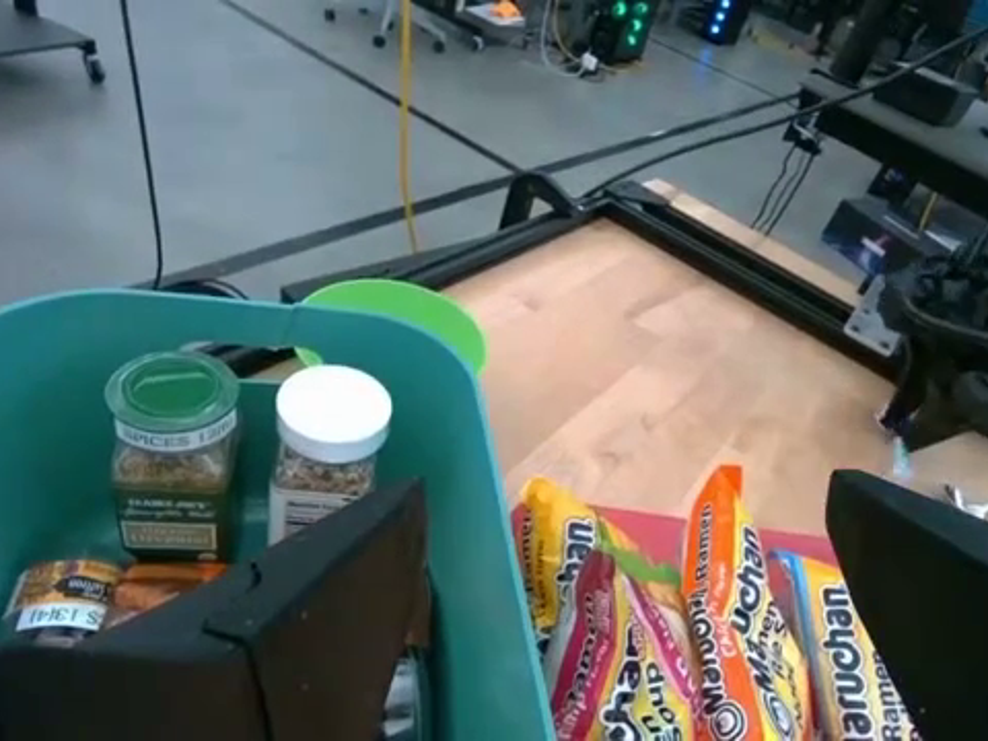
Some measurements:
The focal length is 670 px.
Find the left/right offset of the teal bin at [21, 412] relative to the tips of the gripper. I'd say 8.7 inches to the left.
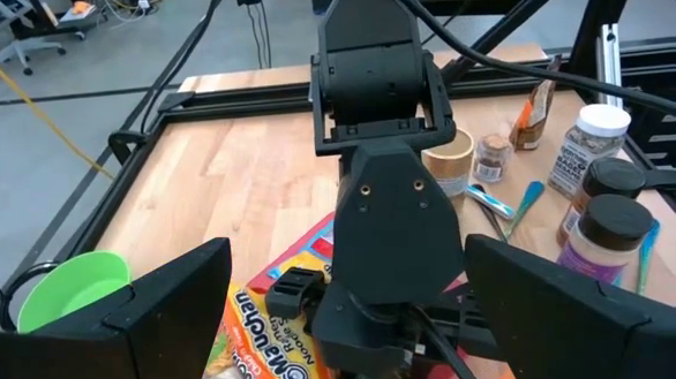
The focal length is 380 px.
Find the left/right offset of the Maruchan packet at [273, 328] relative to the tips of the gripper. I'd say 1.6 inches to the left.
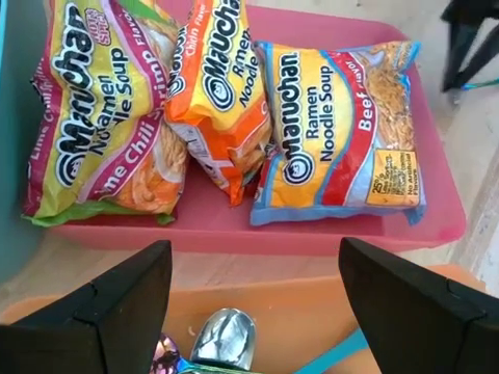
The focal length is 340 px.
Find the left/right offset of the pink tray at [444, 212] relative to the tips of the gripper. I'd say 5.2 inches to the right.
